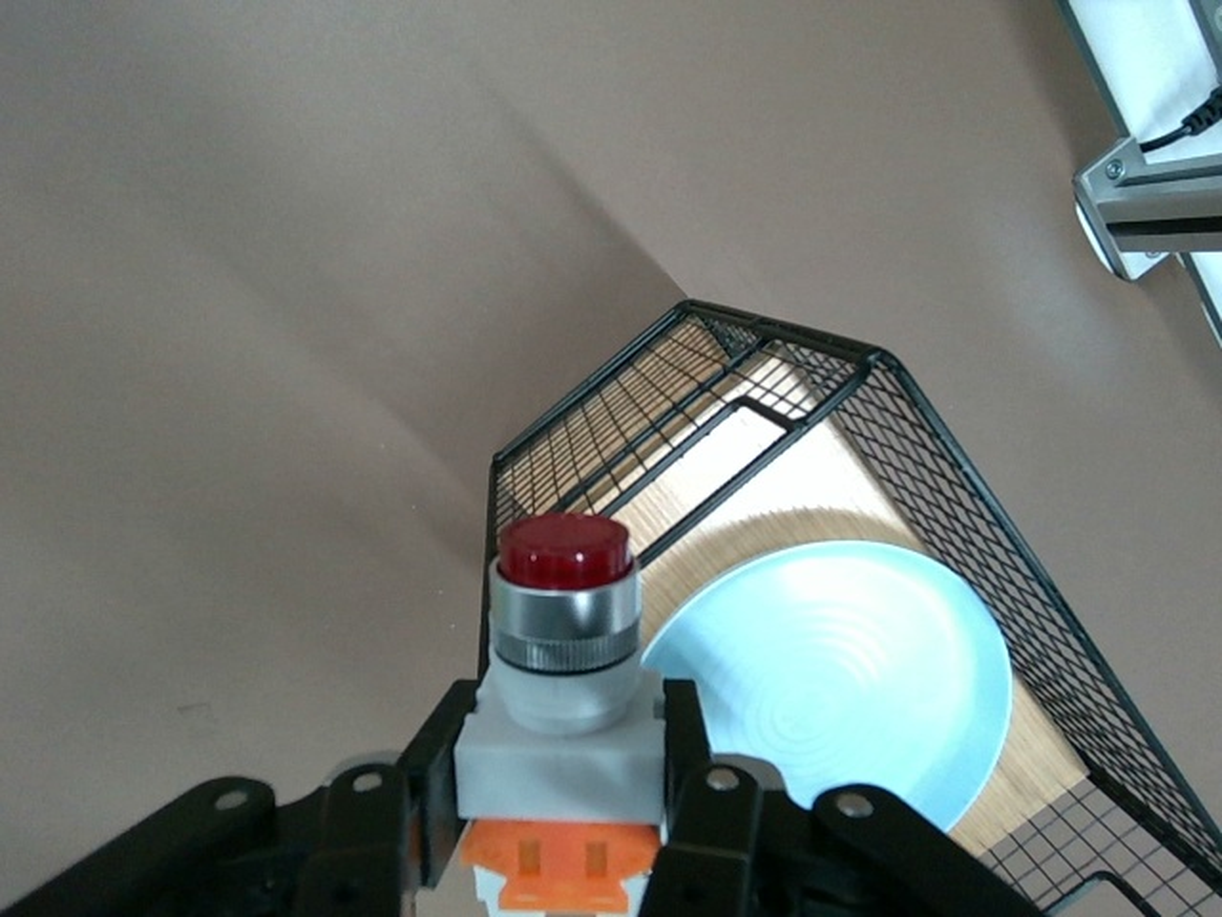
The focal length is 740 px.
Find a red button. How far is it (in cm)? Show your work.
Position in the image: (566, 551)
Edge pixels: (499, 551), (631, 551)
Span in pixels = 631 - 499 = 132 px
Physical span ≈ 2.5 cm
Depth = focal length * physical span / span in pixels = 740 * 2.5 / 132 = 14.0 cm
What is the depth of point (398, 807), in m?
0.108
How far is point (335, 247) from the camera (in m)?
0.414
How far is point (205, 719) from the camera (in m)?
0.478
